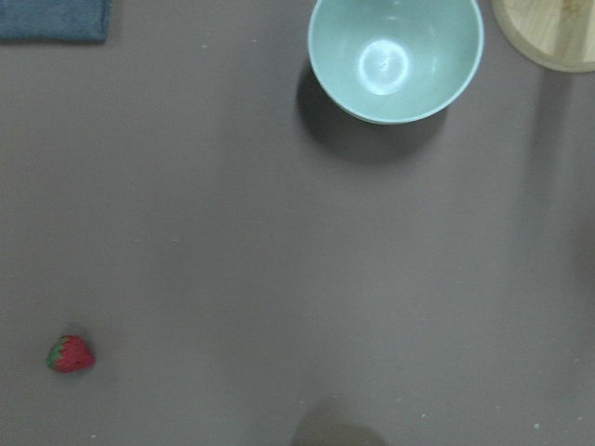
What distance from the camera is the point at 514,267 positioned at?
0.38 m

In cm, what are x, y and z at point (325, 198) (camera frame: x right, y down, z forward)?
(2.4, -2.1, 38.6)

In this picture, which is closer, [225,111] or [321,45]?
[321,45]

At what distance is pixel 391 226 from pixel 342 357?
12.4 cm

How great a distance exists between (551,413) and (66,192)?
0.47 m

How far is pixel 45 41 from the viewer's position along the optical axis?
405mm

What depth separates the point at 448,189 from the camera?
0.38 meters

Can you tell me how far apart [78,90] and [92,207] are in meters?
0.11

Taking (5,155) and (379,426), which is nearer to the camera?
(379,426)

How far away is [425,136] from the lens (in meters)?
0.38

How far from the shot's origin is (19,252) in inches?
15.67

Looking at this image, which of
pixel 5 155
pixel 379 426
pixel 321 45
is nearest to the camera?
pixel 321 45

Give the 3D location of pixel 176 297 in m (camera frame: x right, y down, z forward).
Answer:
(-0.111, 0.069, 0.389)

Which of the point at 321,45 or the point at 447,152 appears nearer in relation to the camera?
the point at 321,45

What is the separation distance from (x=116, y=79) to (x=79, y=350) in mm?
247

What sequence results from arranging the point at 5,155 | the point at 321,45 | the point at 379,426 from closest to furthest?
the point at 321,45 < the point at 379,426 < the point at 5,155

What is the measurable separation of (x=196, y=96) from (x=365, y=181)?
174 mm

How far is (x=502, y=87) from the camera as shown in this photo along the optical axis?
0.38m

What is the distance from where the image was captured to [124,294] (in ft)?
1.28

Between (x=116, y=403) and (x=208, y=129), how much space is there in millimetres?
262

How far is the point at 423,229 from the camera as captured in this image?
38.1 centimetres

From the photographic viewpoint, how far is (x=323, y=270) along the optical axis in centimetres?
38.4

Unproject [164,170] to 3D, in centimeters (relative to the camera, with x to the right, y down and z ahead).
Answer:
(-12.3, -4.7, 39.5)
